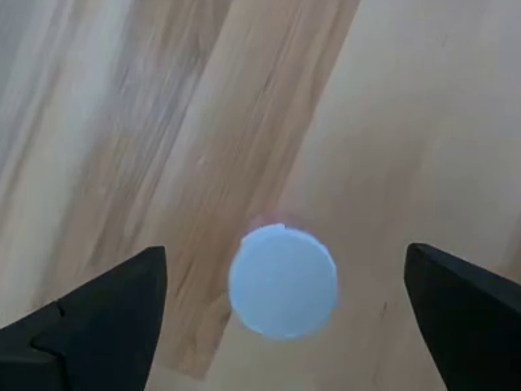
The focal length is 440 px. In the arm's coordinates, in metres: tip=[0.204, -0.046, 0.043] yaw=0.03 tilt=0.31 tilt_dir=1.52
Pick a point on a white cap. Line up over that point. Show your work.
White cap: pixel (283, 286)
Going straight down, the gripper lands at: (285, 263)
Gap right in the picture ≈ 0.000 m
Gap up in the picture ≈ -0.005 m
Picture right, in the arm's axes = (cos(yaw), sin(yaw)) = (cos(0.03), sin(0.03)) = (1.000, 0.030)
Picture up, in the arm's axes = (-sin(yaw), cos(yaw)) = (-0.030, 1.000)
Move = gap right × picture right + gap up × picture up = 0.000 × (1.000, 0.030) + (-0.005) × (-0.030, 1.000) = (0.000, -0.005) m
New position = tip + move = (0.204, -0.046) + (0.000, -0.005) = (0.204, -0.051) m
Distance to move = √(0.000² + (-0.005)²) = 0.005 m
Lined up before the move (within 0.02 m)? 0.005 < 0.02, so yes
